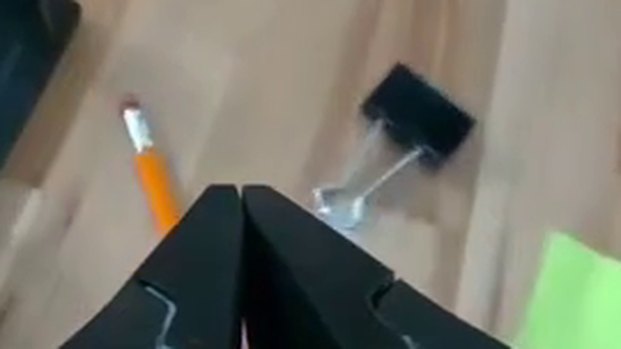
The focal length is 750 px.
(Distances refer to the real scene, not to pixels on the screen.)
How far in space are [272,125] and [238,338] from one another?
0.672ft

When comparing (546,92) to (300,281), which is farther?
(546,92)

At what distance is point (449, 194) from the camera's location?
270mm

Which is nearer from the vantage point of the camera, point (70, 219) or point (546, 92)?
point (70, 219)

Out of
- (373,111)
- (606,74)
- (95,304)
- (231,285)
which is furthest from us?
(606,74)

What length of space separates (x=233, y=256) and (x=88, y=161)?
0.183m

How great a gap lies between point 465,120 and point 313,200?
6.0 cm

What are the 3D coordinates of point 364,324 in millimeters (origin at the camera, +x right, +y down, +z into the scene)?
(4, 13, 69)

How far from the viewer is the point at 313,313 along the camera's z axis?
73 mm

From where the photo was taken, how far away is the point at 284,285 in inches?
3.22

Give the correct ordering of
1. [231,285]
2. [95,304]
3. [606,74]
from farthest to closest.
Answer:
1. [606,74]
2. [95,304]
3. [231,285]

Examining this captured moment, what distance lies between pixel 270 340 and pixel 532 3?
0.255 m

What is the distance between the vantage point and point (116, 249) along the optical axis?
0.241m

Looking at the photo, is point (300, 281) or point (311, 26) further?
point (311, 26)

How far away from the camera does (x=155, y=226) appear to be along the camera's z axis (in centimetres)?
24.6

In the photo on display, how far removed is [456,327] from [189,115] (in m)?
0.205

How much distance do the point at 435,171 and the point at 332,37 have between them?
2.48 inches

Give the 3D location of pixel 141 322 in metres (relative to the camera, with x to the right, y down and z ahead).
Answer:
(-0.015, 0.013, 0.065)

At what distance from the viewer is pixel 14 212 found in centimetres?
23.9

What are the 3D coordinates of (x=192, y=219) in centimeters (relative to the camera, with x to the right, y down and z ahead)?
(-1.5, 0.5, 9.1)

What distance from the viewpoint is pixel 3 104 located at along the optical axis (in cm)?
25.0

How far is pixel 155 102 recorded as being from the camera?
10.39 inches

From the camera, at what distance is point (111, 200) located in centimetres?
24.7
